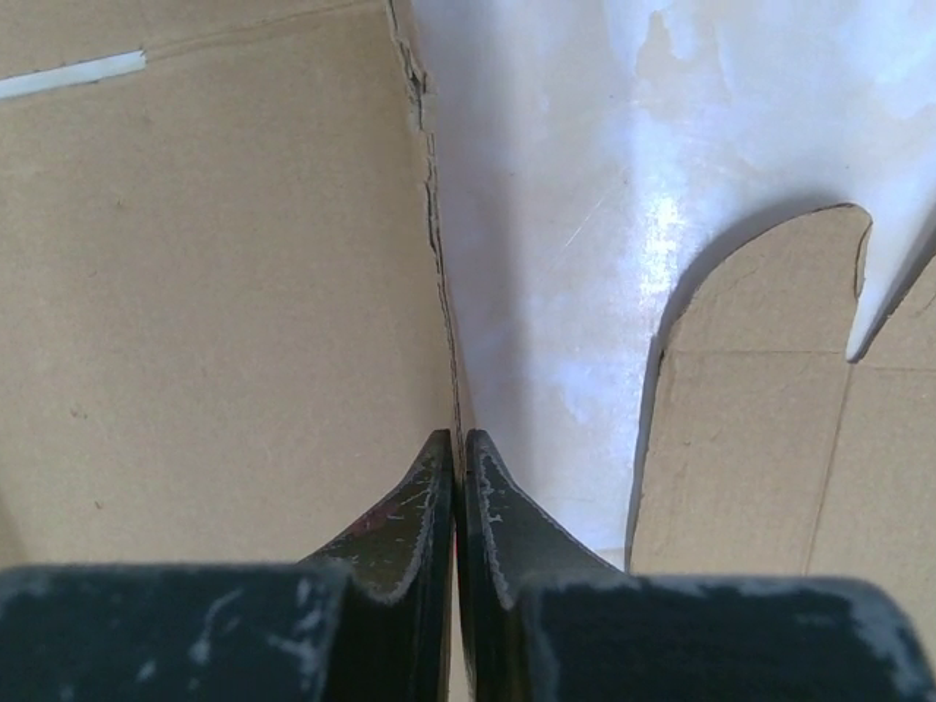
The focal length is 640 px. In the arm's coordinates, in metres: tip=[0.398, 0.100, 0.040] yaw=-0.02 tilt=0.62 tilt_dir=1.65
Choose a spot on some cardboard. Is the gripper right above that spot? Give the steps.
Cardboard: pixel (898, 468)
Spot straight below the gripper: (469, 411)
Gap right in the picture ≈ 0.113 m
Gap up in the picture ≈ -0.012 m
Picture right, in the arm's axes = (cos(yaw), sin(yaw)) = (cos(-0.02), sin(-0.02)) = (1.000, -0.020)
Picture up, in the arm's axes = (-sin(yaw), cos(yaw)) = (0.020, 1.000)
Move = gap right × picture right + gap up × picture up = 0.113 × (1.000, -0.020) + (-0.012) × (0.020, 1.000) = (0.113, -0.014) m
New position = tip + move = (0.398, 0.100) + (0.113, -0.014) = (0.511, 0.086) m
Length of the move = √(0.113² + (-0.014)²) = 0.114 m
Lined up (within 0.02 m)? 0.114 ≥ 0.02, so no
